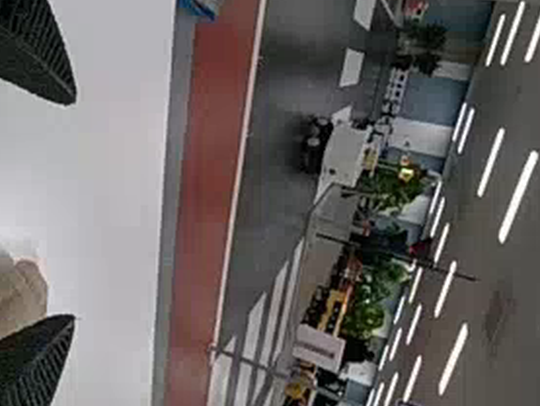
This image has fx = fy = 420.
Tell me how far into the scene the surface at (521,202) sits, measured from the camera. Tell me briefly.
Maybe 576 centimetres.

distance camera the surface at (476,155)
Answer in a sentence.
It's 969 centimetres away.

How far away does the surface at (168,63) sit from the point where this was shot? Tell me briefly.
Roughly 45 centimetres from the viewpoint.

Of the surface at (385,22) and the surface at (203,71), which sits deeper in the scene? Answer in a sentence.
I'd go with the surface at (385,22).

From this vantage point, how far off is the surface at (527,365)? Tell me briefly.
426 centimetres or so.

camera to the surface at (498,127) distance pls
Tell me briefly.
Roughly 833 centimetres from the viewpoint.

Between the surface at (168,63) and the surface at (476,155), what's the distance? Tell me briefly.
~1040 centimetres

